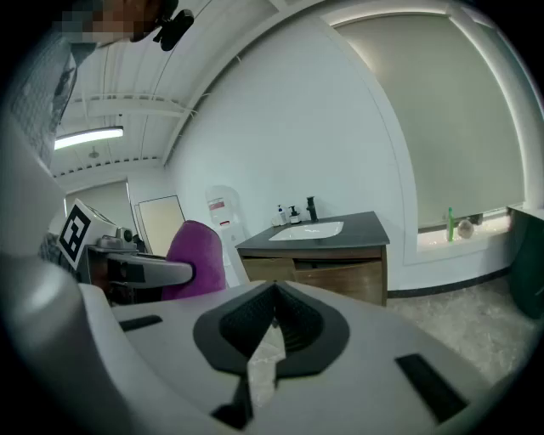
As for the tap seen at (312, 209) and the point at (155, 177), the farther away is the point at (155, 177).
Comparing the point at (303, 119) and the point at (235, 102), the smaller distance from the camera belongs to the point at (303, 119).
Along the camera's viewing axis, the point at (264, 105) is 97.2 cm out.
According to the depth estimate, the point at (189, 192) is 224.7 cm from the camera.
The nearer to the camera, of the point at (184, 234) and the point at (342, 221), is the point at (184, 234).
